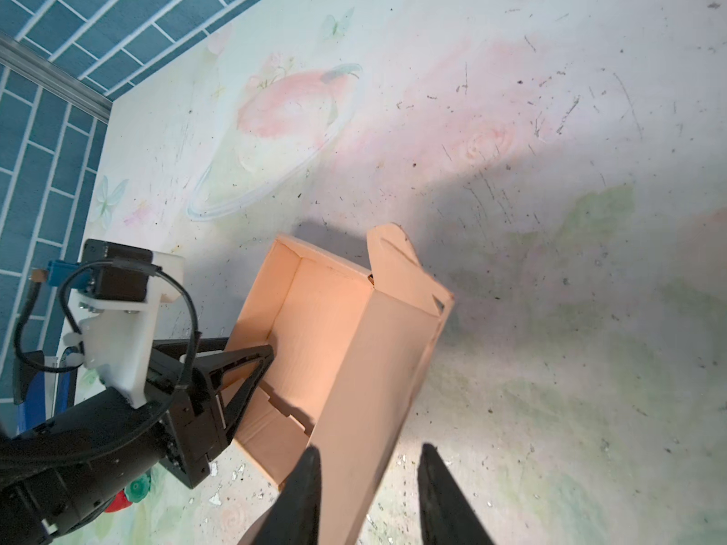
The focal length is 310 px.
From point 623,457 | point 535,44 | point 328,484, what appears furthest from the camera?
point 535,44

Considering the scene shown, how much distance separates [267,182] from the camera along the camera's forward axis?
0.355 metres

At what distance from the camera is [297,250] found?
27.2 cm

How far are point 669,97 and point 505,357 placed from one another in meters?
0.184

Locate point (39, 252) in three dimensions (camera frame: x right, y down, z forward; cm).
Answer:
(-57.5, -3.2, 55.0)

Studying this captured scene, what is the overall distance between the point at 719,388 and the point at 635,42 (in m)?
0.210

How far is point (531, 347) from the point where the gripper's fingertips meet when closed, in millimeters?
152

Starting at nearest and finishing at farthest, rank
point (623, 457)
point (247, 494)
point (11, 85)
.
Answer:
point (623, 457) < point (247, 494) < point (11, 85)

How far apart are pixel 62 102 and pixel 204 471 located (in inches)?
30.02

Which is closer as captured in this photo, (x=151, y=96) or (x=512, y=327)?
(x=512, y=327)

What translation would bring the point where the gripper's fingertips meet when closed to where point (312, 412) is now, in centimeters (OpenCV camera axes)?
(-4.1, 5.5, 16.1)

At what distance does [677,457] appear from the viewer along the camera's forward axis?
0.155m

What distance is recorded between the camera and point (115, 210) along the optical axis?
0.523 m

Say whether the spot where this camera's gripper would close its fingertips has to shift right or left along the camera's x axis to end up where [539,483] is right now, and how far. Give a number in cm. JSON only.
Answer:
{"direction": "right", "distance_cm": 10.5}

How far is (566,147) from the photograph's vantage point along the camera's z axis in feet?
0.710

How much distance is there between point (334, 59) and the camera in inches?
13.81

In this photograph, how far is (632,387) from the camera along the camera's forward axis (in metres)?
0.170

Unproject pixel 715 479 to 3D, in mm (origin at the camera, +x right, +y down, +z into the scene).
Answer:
(174, 96, 147)

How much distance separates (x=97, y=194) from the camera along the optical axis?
572 millimetres

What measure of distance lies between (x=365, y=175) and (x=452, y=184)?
0.084 metres

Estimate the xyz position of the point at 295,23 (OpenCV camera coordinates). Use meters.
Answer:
(-0.086, -0.294, 0.402)

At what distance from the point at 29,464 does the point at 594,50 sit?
402 mm

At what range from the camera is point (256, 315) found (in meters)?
0.278

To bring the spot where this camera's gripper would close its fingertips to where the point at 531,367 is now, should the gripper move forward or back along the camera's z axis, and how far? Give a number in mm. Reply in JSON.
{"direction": "forward", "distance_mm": 102}

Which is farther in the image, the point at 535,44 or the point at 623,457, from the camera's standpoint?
the point at 535,44

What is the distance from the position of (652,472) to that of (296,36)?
0.499 m

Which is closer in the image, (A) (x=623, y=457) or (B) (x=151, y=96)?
(A) (x=623, y=457)
